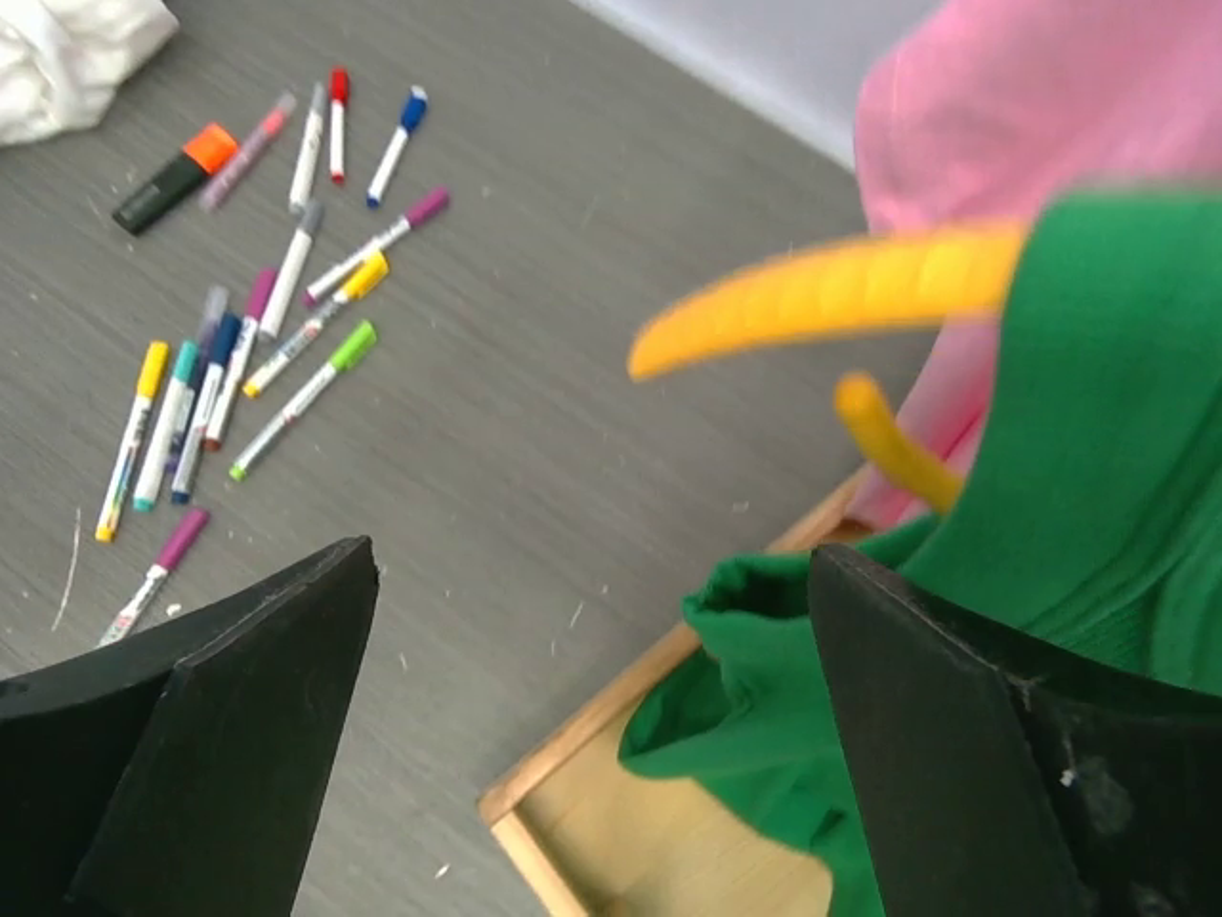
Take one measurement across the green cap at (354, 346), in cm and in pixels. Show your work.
Actual span ≈ 3.8 cm
Edges: (335, 367), (372, 329)
Span in pixels = sqrt((372 - 335)^2 + (367 - 329)^2) = 53 px
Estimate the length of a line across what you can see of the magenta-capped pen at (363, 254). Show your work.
Actual span ≈ 13.7 cm
Edges: (305, 298), (447, 192)
Span in pixels = sqrt((447 - 305)^2 + (298 - 192)^2) = 177 px
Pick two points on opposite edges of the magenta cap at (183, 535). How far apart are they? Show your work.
Actual span ≈ 4.1 cm
Edges: (162, 565), (201, 511)
Span in pixels = sqrt((201 - 162)^2 + (565 - 511)^2) = 67 px
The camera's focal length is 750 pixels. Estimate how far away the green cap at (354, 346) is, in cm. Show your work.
Distance = focal length * actual span / span in pixels = 750 * 3.8 / 53 = 53.8 cm
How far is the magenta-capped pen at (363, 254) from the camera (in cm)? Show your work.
Distance = focal length * actual span / span in pixels = 750 * 13.7 / 177 = 58.1 cm
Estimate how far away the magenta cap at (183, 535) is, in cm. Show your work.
Distance = focal length * actual span / span in pixels = 750 * 4.1 / 67 = 45.9 cm
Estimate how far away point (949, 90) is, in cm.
28.1
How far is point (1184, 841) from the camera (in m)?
0.057
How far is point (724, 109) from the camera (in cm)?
63.8
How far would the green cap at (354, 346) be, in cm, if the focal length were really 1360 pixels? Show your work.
Distance = focal length * actual span / span in pixels = 1360 * 3.8 / 53 = 97.5 cm
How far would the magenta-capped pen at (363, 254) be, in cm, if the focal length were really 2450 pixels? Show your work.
Distance = focal length * actual span / span in pixels = 2450 * 13.7 / 177 = 189.6 cm
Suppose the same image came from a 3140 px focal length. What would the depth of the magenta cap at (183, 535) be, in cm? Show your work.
Distance = focal length * actual span / span in pixels = 3140 * 4.1 / 67 = 192.1 cm
